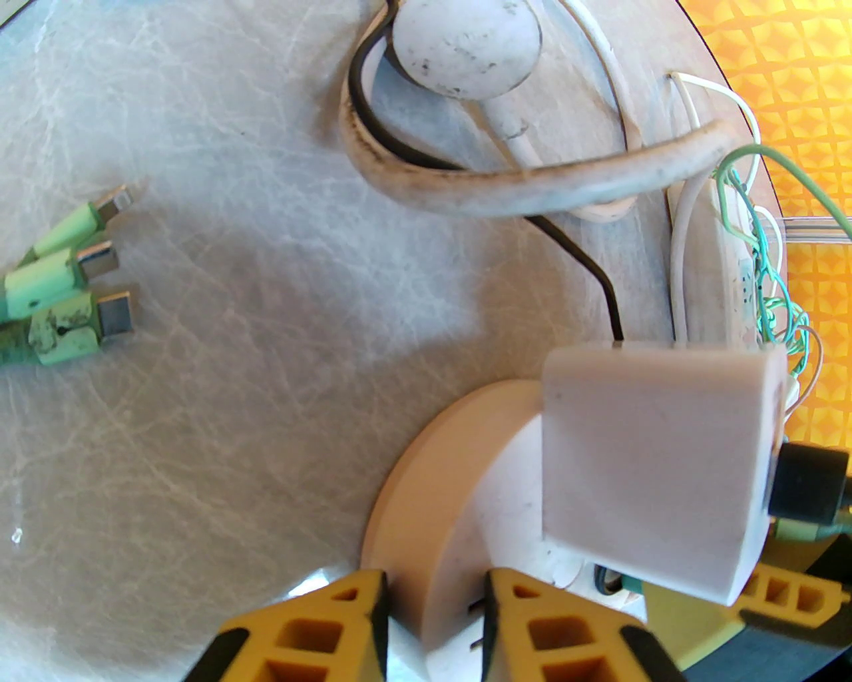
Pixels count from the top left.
Question: Sweeping sideways from the photo's centre, which direction gets you to the white charger before you hit the edge, left or right?
Answer: right

Question: If a cloth is pulled across the picture starting from the left edge, which gets covered first: the white charger or the round socket?
Answer: the round socket

